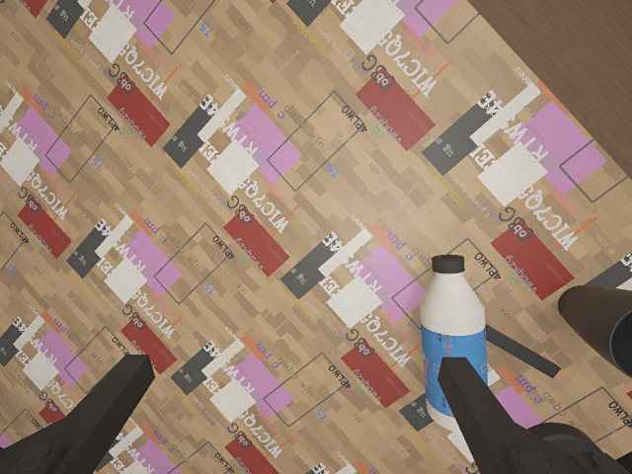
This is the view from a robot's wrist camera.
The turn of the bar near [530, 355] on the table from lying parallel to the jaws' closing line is 29 degrees.
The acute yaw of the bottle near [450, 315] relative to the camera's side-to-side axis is 84 degrees.
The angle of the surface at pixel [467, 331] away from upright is 79 degrees.
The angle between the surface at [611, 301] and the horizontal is 84 degrees.
